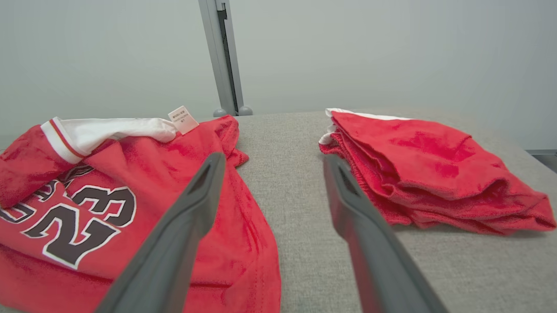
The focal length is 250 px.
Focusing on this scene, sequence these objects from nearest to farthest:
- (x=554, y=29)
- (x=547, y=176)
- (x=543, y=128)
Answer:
(x=547, y=176), (x=554, y=29), (x=543, y=128)

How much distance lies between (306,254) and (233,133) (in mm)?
160

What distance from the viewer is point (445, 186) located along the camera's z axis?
0.177 metres

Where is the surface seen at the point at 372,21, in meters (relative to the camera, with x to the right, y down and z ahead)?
(0.211, -0.306, 0.554)

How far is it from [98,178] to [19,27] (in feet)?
2.122

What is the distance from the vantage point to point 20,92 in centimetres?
66.6

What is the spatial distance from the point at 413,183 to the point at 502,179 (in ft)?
0.222

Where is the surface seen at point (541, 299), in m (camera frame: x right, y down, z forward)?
(0.170, 0.094, 0.157)

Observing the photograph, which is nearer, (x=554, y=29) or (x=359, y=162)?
(x=359, y=162)

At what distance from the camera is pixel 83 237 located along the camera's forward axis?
0.187 m

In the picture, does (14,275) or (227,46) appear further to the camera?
(227,46)

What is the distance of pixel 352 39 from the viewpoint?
1.895ft

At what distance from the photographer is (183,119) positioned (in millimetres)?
295

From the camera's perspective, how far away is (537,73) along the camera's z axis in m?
0.601

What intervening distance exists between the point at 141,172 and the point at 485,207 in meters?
0.293

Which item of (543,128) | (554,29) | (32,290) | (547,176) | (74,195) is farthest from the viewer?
(543,128)

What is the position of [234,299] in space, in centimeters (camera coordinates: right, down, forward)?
(-2.7, 8.8, 15.7)

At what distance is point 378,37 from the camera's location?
57.3 cm

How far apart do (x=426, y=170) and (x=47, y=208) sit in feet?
1.041

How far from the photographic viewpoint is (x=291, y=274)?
0.588 ft

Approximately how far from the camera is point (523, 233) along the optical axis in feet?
0.650

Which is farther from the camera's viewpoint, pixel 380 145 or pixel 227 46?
pixel 227 46

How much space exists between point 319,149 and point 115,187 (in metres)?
0.216
